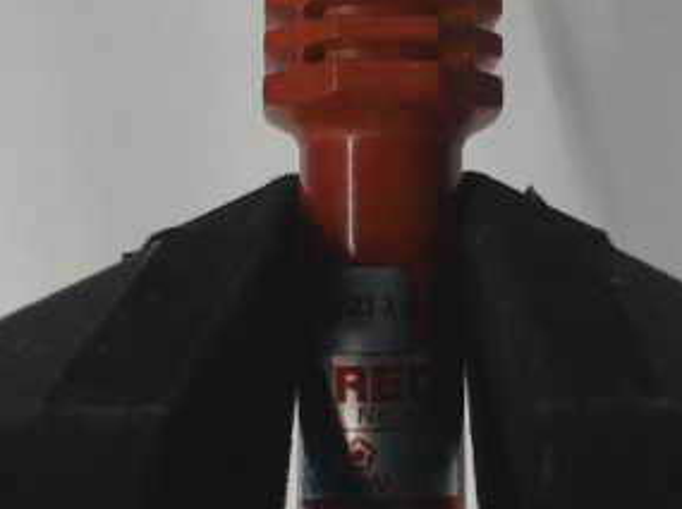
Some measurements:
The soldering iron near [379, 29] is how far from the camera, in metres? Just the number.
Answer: 0.149
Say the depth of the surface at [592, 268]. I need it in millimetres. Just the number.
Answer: 116
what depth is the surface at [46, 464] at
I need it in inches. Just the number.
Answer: 3.2
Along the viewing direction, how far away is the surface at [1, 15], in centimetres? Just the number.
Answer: 21.3
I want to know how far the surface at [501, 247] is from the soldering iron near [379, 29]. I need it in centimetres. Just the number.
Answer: 3.3
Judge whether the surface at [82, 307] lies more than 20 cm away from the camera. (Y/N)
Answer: N
